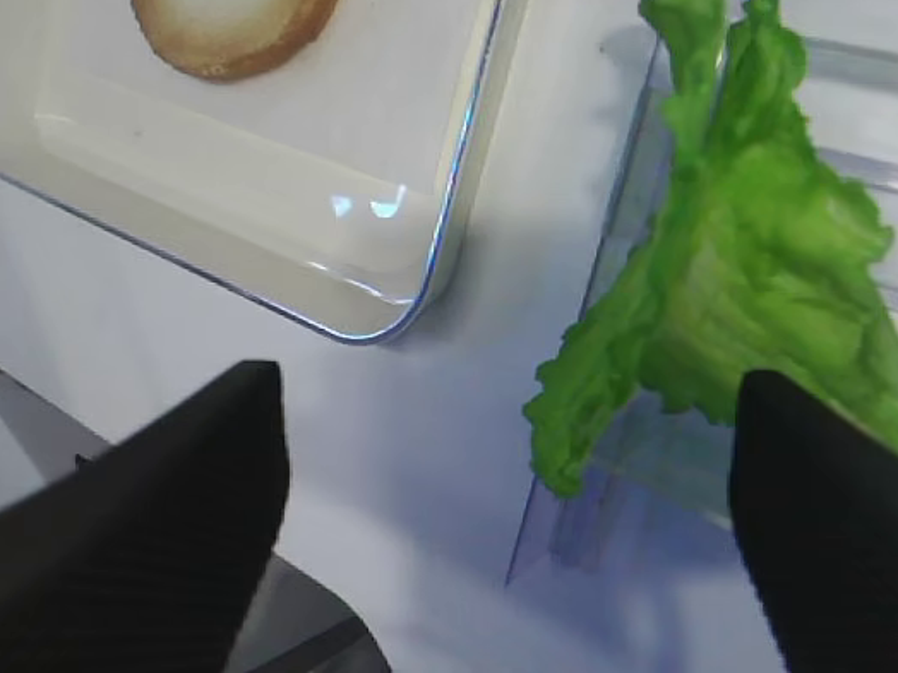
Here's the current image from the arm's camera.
Question: Relative to the hand, does the lettuce fall on the left or right?
Answer: Right

Question: Tell me the up/down offset of the lettuce relative to the end effector's line of sight in the wrist image. Report lengths in inches.
Answer: Up 0.2 inches

